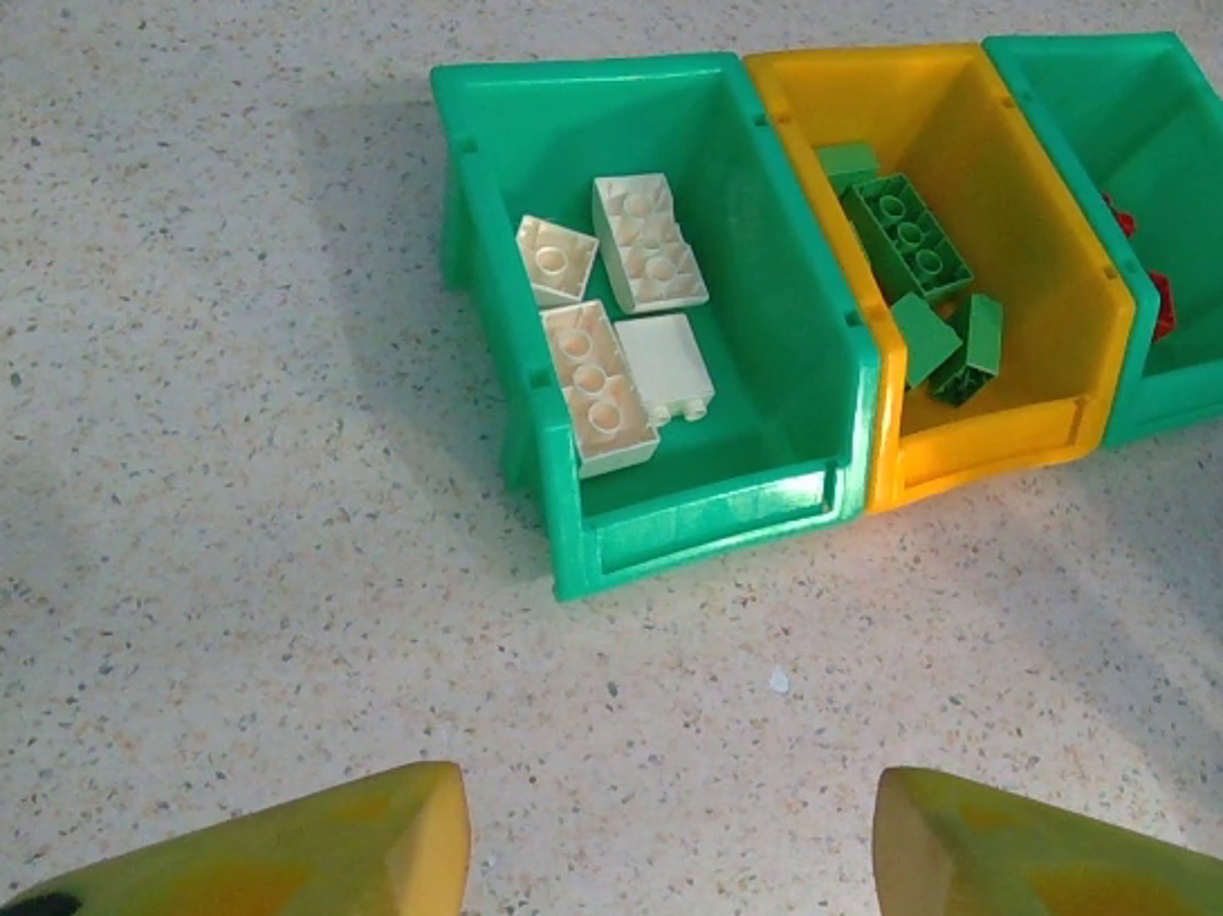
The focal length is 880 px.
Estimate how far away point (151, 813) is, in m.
0.259
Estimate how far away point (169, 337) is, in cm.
31.8
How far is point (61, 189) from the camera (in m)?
0.330
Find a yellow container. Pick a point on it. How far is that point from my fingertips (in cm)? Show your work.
Where the fingertips would meet: pixel (669, 813), depth: about 9.3 cm
Yellow container: pixel (939, 117), depth: about 39.2 cm
Ahead = object depth - fingertip depth = 39.2 - 9.3 = 29.9 cm
Right of the fingertips: about 12.6 cm
Down from the fingertips: about -20.3 cm
Distance = sqrt(ahead^2 + right^2 + down^2) = sqrt(29.9^2 + 12.6^2 + (-20.3)^2) = 38.3 cm
